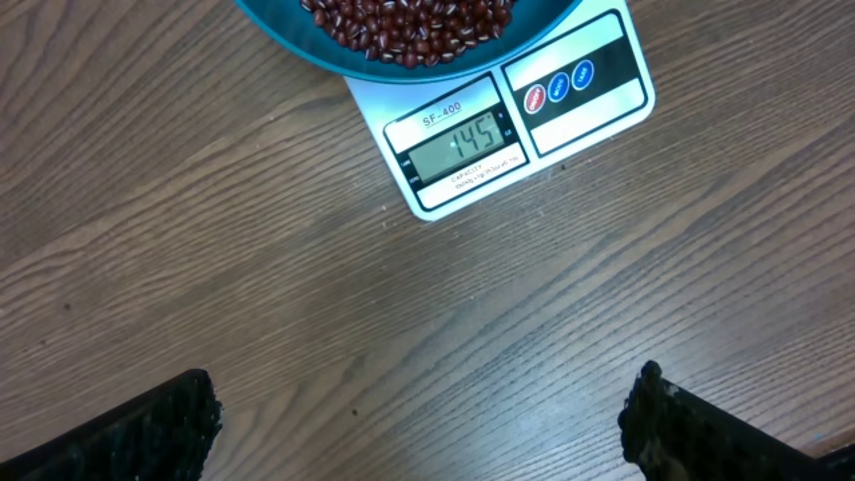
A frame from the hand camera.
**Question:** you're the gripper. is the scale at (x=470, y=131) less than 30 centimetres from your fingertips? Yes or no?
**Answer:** Yes.

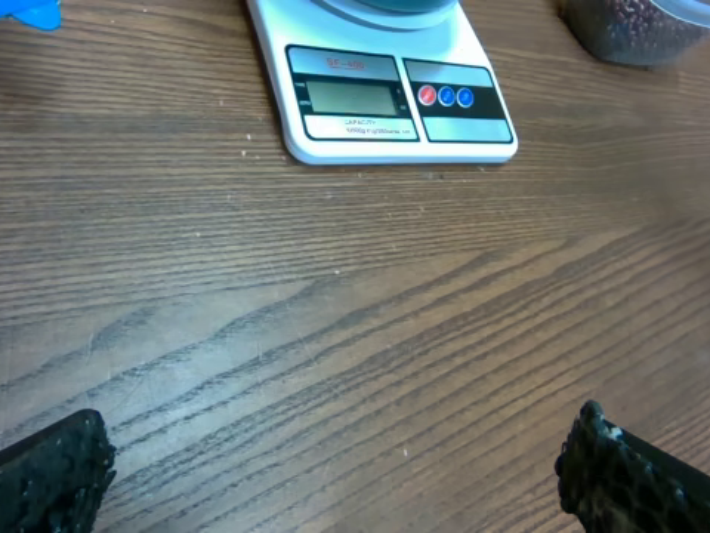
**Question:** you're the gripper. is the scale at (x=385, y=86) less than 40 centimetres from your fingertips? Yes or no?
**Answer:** Yes.

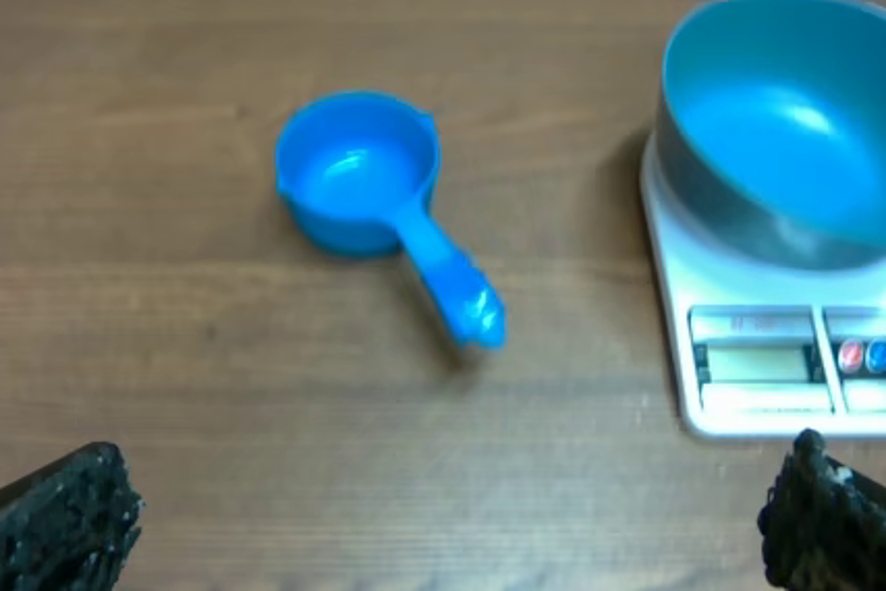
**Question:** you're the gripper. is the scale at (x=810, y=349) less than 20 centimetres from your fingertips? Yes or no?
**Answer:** No.

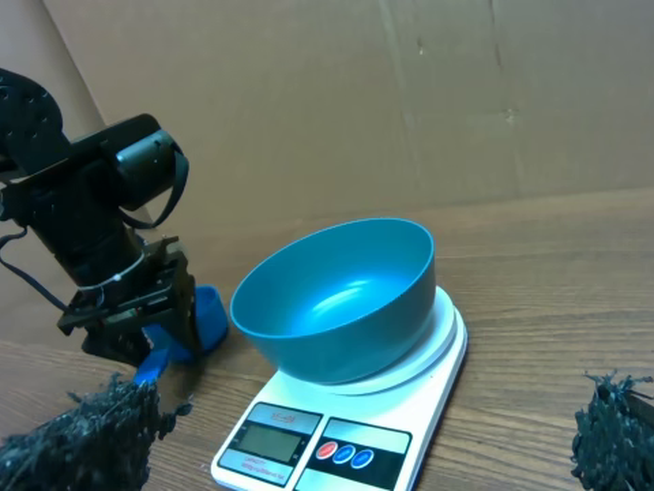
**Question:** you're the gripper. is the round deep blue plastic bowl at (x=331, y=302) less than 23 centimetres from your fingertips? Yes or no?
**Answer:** No.

